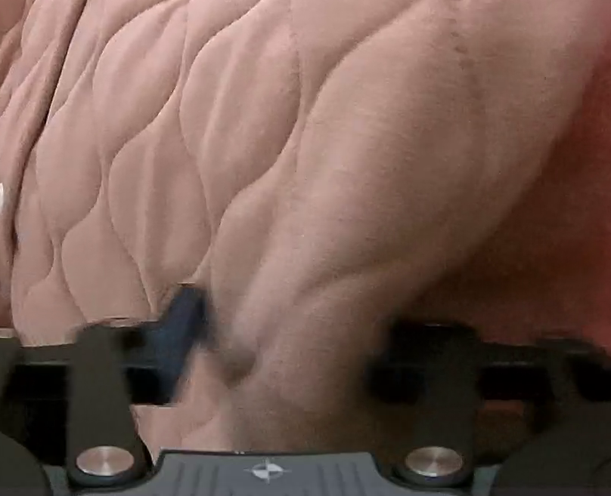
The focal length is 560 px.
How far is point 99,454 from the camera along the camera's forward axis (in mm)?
62

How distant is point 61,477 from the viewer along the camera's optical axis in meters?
0.06

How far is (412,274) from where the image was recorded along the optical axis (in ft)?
0.31

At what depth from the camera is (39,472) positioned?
0.06 meters

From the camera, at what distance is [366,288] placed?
9.3 centimetres

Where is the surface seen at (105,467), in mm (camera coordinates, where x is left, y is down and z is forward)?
(23, 27, 60)

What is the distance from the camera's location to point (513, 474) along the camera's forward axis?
58 millimetres

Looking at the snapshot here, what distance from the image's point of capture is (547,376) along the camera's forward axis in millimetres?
78

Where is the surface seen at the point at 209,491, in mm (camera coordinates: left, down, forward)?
(11, 28, 59)

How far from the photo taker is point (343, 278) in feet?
0.30

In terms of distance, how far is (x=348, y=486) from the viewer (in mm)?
60
